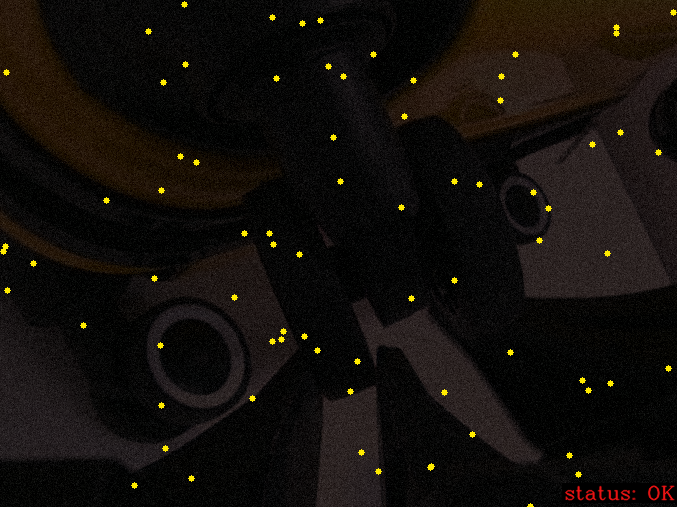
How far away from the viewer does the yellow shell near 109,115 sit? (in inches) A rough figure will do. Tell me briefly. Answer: Depth: 5 in.
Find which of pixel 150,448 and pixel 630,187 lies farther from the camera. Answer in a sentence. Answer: My answer is pixel 630,187.
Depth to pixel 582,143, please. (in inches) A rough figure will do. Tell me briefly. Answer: Roughly 25 in.
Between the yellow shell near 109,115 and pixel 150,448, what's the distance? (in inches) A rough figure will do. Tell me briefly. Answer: Estimated: 7 in.
